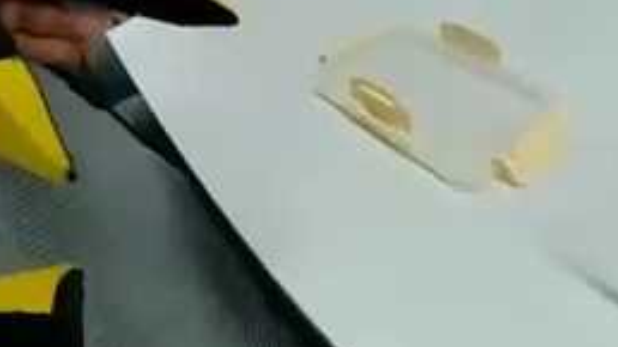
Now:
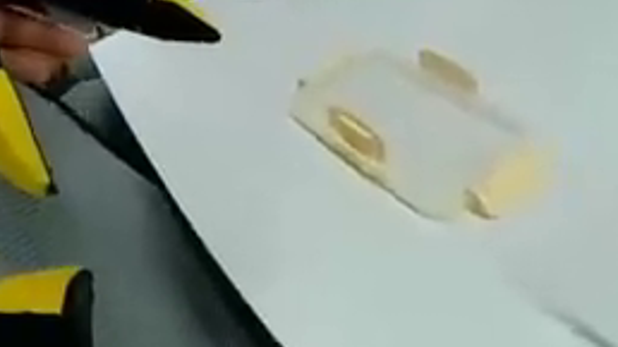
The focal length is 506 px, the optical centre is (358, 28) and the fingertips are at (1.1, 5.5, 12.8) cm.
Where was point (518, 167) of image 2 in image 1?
[542, 134]
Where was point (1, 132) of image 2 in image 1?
[19, 121]
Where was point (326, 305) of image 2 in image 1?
[357, 281]
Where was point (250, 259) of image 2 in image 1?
[280, 241]
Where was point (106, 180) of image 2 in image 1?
[128, 166]
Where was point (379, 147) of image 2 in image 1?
[404, 117]
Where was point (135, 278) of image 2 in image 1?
[156, 265]
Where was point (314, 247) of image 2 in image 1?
[342, 222]
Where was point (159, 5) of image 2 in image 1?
out of view
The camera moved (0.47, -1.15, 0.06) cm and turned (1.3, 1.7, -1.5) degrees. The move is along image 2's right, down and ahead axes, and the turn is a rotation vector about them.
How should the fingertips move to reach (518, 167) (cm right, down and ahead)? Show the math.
In image 1: (542, 134)
Lens distortion: too large to triangulate
Depth ≈ 32.7 cm
Right of the camera ≈ 11.0 cm
Down from the camera ≈ 9.6 cm
Offset = (right, down, depth) − fingertips = (11.0, 9.6, 32.7) − (1.1, 5.5, 12.8) = (9.9, 4.1, 19.9) cm
Between the fingers? no
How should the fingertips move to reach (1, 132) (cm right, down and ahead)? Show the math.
In image 1: (19, 121)
Lens distortion: too large to triangulate
Depth ≈ 13.3 cm
Right of the camera ≈ -11.7 cm
Down from the camera ≈ 3.4 cm
Offset = (right, down, depth) − fingertips = (-11.7, 3.4, 13.3) − (1.1, 5.5, 12.8) = (-12.8, -2.1, 0.5) cm
Between the fingers? no
